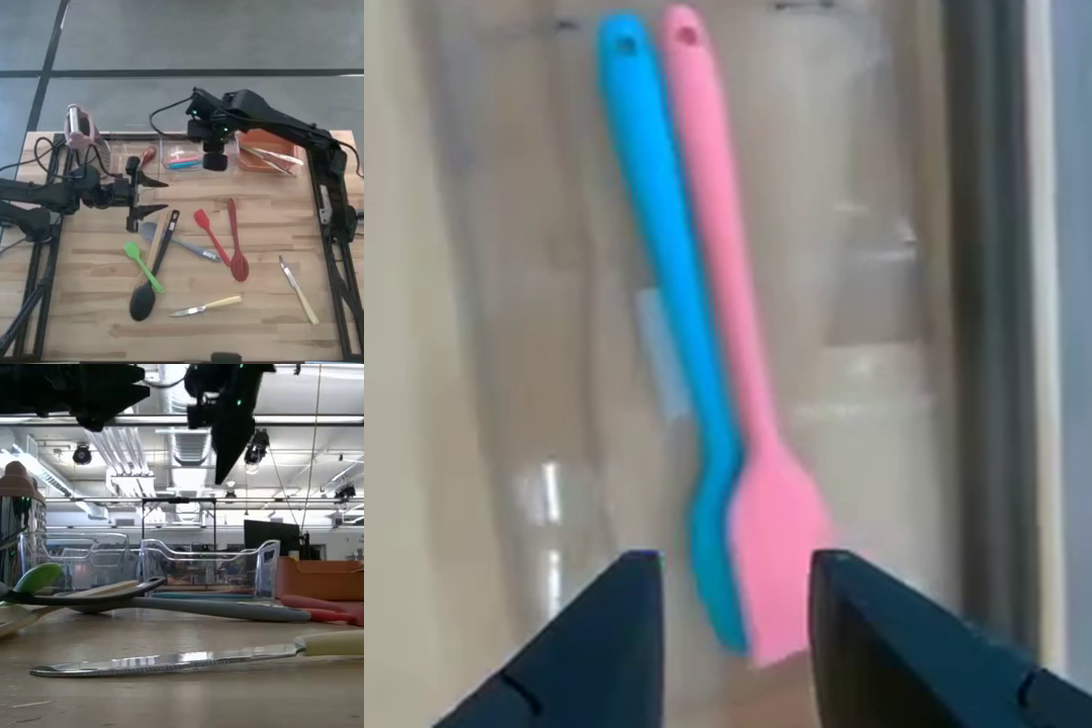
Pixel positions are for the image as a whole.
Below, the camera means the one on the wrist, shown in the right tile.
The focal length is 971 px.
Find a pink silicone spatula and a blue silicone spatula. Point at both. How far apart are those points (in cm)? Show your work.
Pink silicone spatula: at (736, 355), depth ≈ 31.5 cm
Blue silicone spatula: at (680, 310), depth ≈ 31.1 cm
Gap in the image plane ≈ 2.3 cm
Depth gap = 31.5 − 31.1 = 0.4 cm
Straight-line distance = √(gap in the image plane² + depth gap²) = √(2.3² + 0.4²) = 2.3 cm
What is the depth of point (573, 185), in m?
0.306
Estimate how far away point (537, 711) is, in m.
0.068
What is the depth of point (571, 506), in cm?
31.5
